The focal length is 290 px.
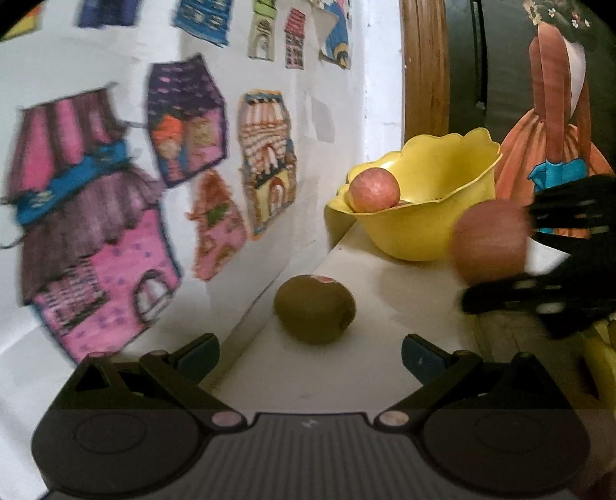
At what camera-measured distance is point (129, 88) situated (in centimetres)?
8.5

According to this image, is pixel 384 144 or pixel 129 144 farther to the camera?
pixel 384 144

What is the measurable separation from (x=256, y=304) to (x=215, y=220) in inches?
3.44

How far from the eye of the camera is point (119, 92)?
0.082 metres

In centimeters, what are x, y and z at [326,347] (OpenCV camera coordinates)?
(1.3, 6.3, 21.7)

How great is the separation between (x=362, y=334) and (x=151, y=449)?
0.202 meters

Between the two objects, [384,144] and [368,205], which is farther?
[384,144]

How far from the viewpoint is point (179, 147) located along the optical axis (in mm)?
120

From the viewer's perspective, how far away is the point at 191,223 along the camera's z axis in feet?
0.451

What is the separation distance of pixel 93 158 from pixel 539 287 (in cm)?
21.2

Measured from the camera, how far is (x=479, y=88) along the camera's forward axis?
497mm

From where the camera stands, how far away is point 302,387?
0.602ft

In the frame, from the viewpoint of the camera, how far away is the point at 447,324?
0.769ft

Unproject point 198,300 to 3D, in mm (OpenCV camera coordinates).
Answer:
(-62, 19, 150)

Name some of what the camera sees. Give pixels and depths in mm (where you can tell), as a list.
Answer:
- yellow scalloped bowl (416, 239): 276 mm
- brown kiwi (314, 310): 205 mm
- orange dress (554, 127)
- red apple (374, 190): 309 mm

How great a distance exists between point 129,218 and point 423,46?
1.609ft

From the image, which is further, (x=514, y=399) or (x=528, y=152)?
(x=528, y=152)

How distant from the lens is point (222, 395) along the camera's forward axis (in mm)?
174
